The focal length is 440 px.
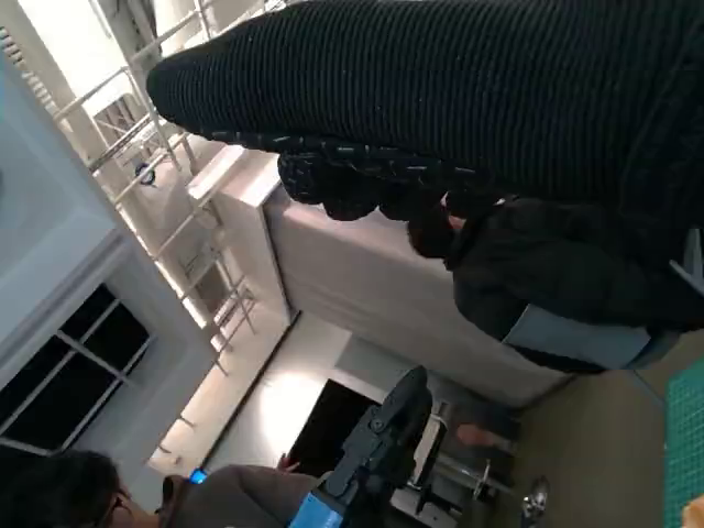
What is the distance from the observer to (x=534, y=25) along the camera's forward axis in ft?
0.184

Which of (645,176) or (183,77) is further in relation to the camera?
(183,77)

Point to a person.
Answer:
(550, 275)

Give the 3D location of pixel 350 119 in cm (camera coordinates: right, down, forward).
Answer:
(0.0, -2.2, 6.7)

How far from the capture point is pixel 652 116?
0.051m

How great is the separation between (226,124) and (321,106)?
0.064ft

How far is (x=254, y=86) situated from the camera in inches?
2.81

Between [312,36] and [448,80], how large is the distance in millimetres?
22

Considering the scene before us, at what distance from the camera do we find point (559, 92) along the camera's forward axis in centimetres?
5.5

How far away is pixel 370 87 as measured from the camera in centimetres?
6.4

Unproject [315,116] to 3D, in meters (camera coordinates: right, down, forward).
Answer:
(-0.006, -0.023, 0.069)

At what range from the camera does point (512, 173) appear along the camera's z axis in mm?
62

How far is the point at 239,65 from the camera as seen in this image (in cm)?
7.2

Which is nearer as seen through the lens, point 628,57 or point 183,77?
point 628,57

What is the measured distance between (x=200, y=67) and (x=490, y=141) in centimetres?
5.0

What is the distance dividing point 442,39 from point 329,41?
1.7 centimetres

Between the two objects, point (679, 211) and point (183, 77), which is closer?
point (679, 211)

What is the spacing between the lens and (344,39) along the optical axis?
2.52 inches
